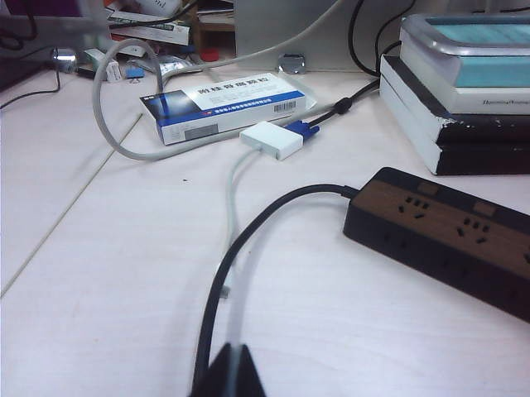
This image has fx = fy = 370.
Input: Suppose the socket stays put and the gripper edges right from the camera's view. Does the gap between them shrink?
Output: yes
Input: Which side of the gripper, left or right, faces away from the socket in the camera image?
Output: left
